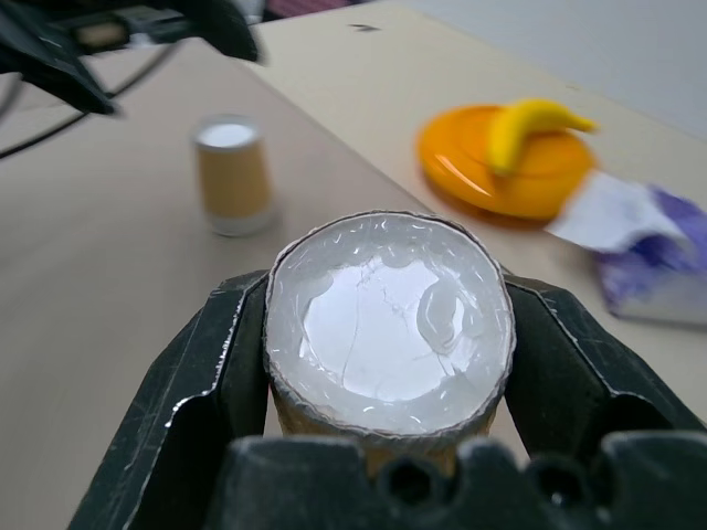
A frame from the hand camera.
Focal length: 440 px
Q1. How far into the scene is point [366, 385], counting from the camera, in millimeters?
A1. Maybe 76 mm.

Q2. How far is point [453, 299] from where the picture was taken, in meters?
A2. Around 0.086 m.

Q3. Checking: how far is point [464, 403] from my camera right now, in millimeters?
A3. The camera is 72 mm from point [464, 403].

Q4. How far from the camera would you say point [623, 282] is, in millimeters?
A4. Point [623, 282] sits about 340 mm away.

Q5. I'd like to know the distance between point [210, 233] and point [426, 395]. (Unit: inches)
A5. Best guess: 13.3 in.

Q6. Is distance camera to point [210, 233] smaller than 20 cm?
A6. No.

